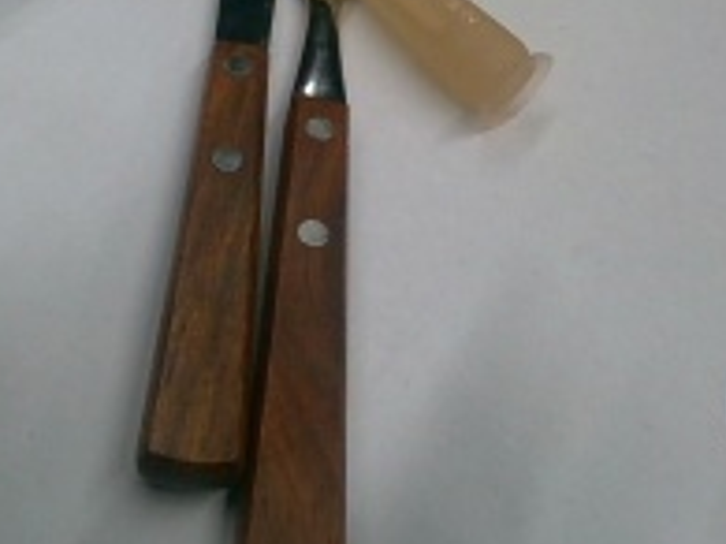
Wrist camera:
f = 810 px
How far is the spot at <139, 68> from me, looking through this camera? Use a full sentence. Measured from the camera, the spot at <139, 68> is 7.0 in away.
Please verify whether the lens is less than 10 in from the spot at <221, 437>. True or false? true
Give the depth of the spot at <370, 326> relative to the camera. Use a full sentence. The range from the camera to the spot at <370, 326> is 6.1 in.
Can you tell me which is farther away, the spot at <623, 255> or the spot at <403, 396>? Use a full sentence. Given the spot at <623, 255> and the spot at <403, 396>, the farther one from the lens is the spot at <623, 255>.
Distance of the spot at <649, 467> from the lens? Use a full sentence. The camera sees the spot at <649, 467> at a depth of 6.0 in.
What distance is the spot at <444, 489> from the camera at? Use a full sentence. From the viewpoint of this photo, the spot at <444, 489> is 5.5 in away.
